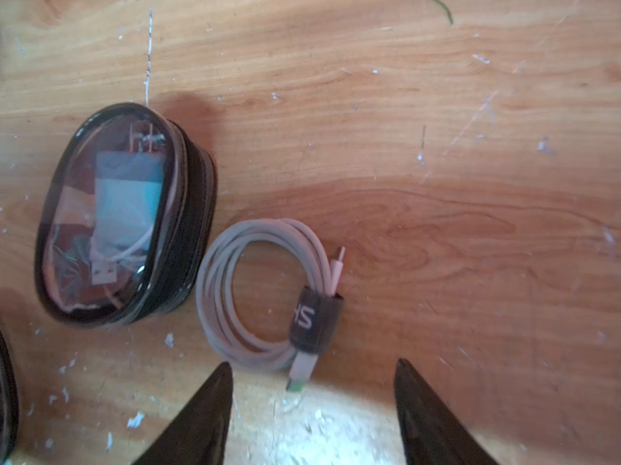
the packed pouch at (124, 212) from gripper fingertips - 5 in
